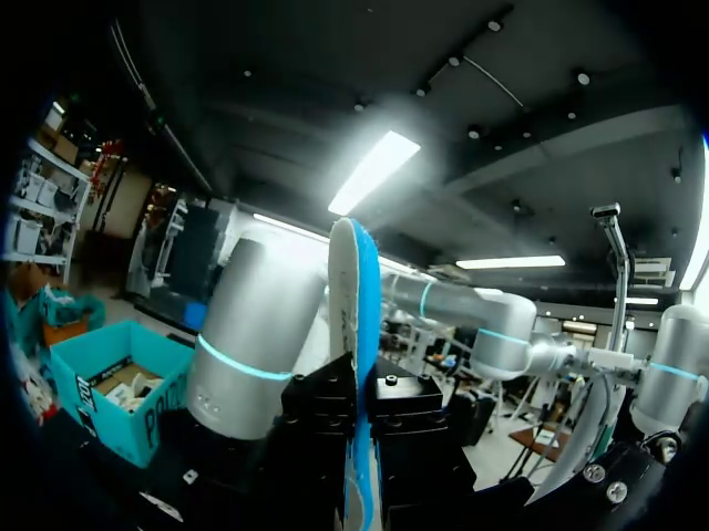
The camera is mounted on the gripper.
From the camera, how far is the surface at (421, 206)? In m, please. About 3.26 m.
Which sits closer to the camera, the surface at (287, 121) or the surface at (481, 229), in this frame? The surface at (287, 121).
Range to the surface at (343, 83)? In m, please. About 1.65 m.
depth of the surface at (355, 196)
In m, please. About 2.56 m.
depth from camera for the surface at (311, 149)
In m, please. About 2.77 m.
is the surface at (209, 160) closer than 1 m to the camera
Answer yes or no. No.
